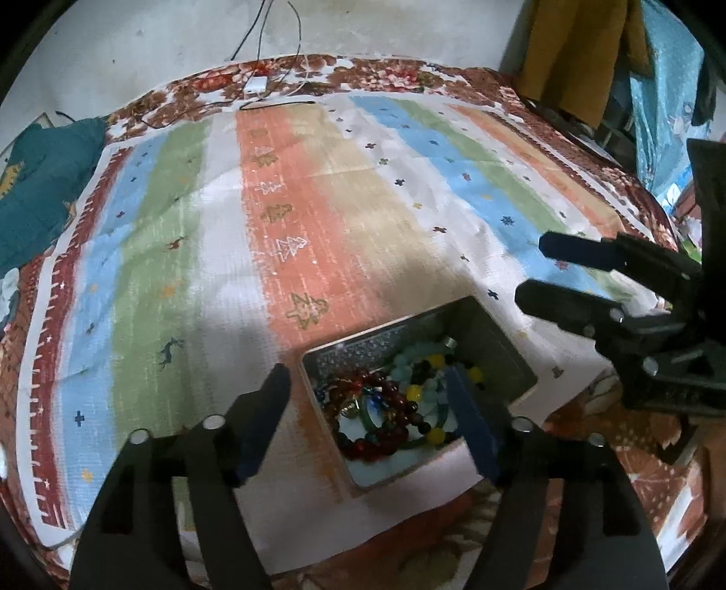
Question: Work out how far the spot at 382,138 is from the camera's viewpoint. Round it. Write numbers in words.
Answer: Forty-seven centimetres

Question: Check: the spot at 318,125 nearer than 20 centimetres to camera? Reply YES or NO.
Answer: NO

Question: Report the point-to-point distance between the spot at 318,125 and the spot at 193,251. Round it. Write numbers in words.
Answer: Thirty-nine centimetres

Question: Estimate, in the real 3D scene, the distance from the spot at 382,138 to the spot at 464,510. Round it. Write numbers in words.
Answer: Fifty-six centimetres

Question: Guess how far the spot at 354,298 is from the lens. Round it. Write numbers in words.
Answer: Twenty-seven centimetres

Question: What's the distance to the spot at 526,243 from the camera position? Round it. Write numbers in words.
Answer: Thirty-five centimetres

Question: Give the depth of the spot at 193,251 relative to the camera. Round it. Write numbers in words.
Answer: Twenty-eight centimetres

